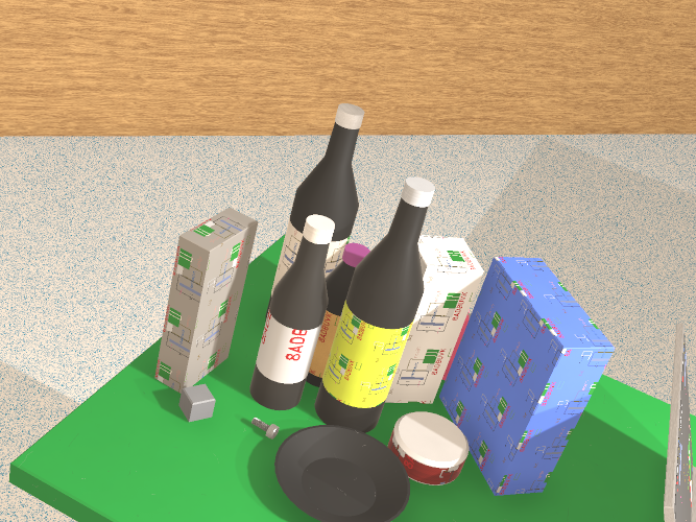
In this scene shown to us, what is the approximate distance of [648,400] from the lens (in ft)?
4.03

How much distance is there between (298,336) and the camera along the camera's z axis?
977 mm

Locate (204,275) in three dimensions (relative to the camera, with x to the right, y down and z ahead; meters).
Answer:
(-0.146, 0.014, 0.932)

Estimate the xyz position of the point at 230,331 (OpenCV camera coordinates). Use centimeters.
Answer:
(-13.6, 8.1, 105.6)

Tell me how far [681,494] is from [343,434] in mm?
345

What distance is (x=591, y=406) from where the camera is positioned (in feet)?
3.88

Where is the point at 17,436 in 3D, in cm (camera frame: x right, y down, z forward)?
(-77.1, 41.0, 213.3)

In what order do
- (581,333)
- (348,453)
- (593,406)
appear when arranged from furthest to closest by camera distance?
(593,406) > (348,453) > (581,333)

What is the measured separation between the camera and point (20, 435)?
2.14 meters

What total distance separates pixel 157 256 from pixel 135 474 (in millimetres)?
2040

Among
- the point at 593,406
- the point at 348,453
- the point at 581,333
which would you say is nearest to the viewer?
the point at 581,333

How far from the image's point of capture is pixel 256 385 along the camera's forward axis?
40.51 inches

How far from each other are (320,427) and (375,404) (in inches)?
2.60

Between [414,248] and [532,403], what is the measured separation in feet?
0.65

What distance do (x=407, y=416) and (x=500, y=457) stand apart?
0.361ft

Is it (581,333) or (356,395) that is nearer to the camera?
(581,333)

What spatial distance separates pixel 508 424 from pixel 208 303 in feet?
1.13

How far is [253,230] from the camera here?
98.6 centimetres

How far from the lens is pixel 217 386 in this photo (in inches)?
40.94

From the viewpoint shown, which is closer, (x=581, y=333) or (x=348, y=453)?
(x=581, y=333)

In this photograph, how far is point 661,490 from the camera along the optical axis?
42.52 inches

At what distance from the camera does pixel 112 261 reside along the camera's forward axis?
280.9 centimetres
